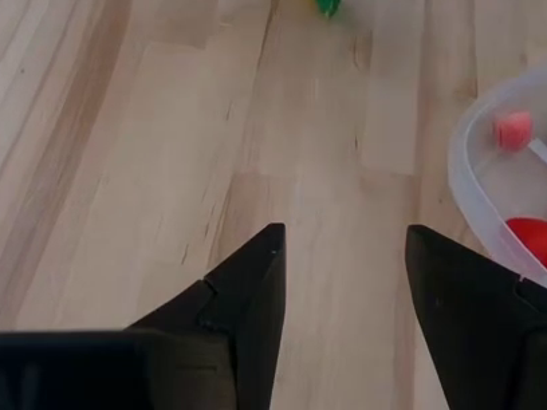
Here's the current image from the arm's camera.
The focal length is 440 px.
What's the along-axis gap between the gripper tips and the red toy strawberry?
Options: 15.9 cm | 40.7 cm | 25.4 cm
15.9 cm

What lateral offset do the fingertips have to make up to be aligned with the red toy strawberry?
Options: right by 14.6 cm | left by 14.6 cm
right by 14.6 cm

